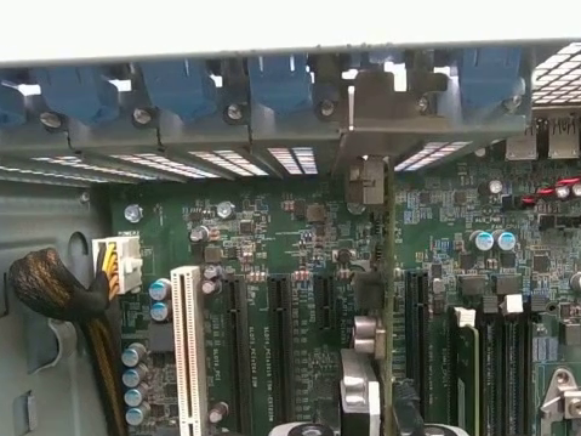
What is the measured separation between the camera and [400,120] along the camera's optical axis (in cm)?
10.6

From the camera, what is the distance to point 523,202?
19.6cm

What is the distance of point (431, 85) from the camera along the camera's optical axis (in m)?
0.105

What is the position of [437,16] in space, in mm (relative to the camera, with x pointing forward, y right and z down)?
(65, 20, -27)

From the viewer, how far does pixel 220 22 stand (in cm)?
6.7

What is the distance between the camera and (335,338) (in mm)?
216

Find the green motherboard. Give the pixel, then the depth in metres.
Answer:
(291, 230), 0.217 metres

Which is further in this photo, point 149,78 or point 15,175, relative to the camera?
point 15,175

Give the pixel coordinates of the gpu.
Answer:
[387, 253]

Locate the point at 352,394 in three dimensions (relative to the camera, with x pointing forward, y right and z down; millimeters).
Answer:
(143, 19, 54)

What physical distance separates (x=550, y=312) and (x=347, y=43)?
19.3 cm

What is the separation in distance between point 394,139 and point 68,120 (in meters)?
0.074

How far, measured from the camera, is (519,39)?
2.55 inches

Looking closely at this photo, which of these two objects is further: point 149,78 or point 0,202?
point 0,202

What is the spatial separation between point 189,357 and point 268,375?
37 millimetres

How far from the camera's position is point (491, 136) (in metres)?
0.110

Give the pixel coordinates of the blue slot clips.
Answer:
[280, 79]

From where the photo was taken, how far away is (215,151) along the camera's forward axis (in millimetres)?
123

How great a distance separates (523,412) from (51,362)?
201 mm
